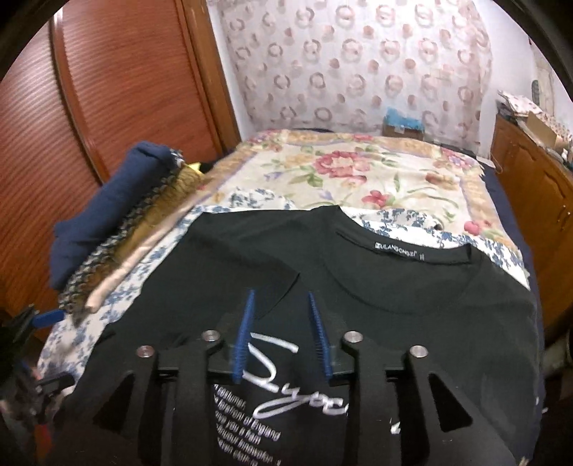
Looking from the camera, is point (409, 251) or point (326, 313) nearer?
point (326, 313)

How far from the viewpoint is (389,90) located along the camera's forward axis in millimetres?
1316

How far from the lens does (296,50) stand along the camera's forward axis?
133.8 centimetres

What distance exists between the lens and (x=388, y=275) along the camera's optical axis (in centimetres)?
19.9

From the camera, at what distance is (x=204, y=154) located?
3.681ft

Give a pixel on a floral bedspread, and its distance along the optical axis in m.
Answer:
(358, 172), 0.861 m

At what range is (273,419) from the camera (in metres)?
0.125

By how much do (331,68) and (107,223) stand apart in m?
1.889

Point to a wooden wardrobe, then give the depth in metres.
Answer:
[125,90], 0.584 metres

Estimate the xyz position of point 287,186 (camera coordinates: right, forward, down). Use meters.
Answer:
(0.026, 0.856, -0.200)

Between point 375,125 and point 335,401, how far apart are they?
1962 millimetres

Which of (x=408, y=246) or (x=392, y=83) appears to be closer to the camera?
(x=408, y=246)

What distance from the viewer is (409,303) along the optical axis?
17.2 cm

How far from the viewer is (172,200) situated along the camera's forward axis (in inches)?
12.23

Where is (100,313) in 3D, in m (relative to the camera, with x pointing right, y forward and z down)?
(-0.270, 0.233, 0.113)

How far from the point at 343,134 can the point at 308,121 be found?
82.2 centimetres

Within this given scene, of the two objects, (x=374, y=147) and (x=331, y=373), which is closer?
(x=331, y=373)

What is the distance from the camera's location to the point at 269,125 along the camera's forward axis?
198.5 centimetres

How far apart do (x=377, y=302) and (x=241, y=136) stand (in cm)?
231.8
